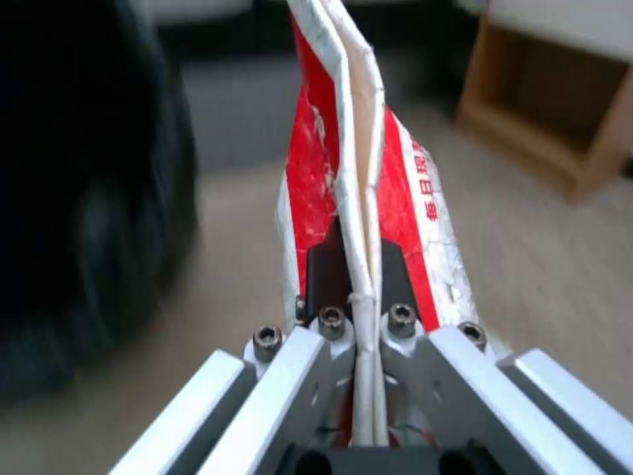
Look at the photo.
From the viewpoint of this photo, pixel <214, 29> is twenty-five inches away.
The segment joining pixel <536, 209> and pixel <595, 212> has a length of seven inches.
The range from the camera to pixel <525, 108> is forty-five inches.
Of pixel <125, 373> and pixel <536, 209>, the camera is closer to pixel <125, 373>.
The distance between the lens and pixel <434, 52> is forty inches.
